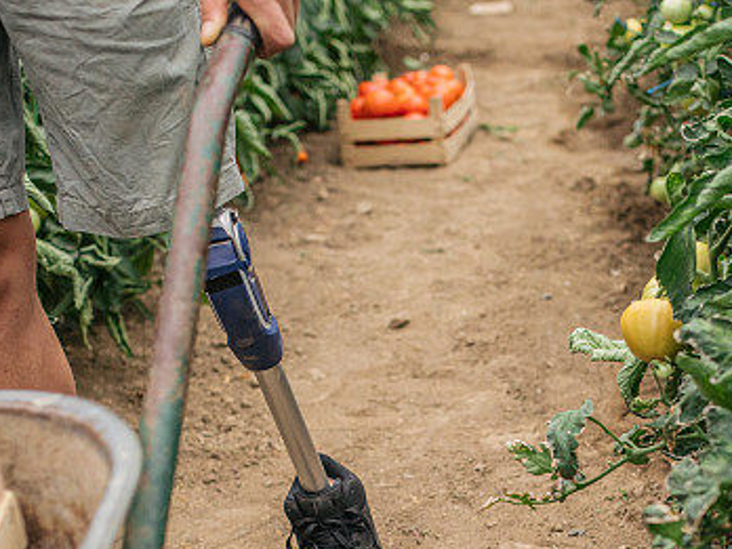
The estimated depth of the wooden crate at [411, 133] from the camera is 10 feet.
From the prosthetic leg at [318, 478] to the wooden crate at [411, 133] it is 5 feet.
